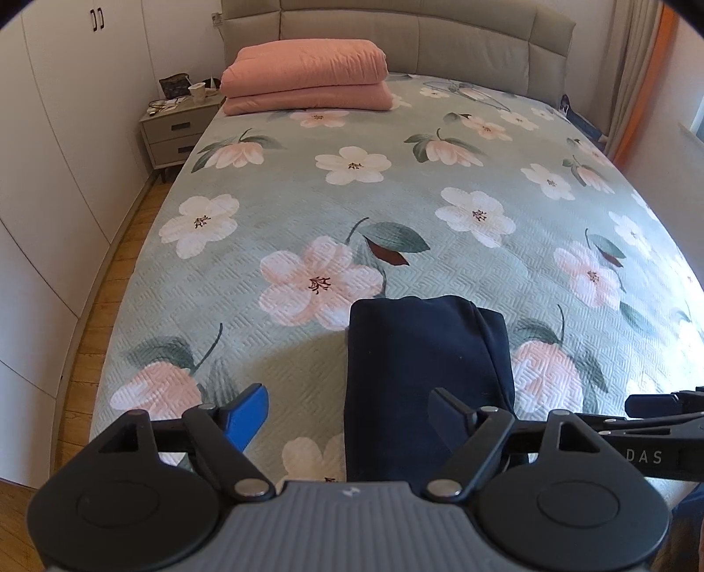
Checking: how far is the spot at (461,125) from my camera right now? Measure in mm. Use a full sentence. The spot at (461,125) has a depth from the camera of 1100 millimeters.
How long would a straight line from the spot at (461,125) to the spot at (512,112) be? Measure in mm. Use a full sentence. The distance of the spot at (461,125) from the spot at (512,112) is about 490 millimeters.
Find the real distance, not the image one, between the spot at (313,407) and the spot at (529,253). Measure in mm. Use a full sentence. Between the spot at (313,407) and the spot at (529,253), the distance is 610 millimeters.
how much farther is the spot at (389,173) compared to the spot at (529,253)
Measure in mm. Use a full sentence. In this image, the spot at (389,173) is behind the spot at (529,253) by roughly 124 millimeters.
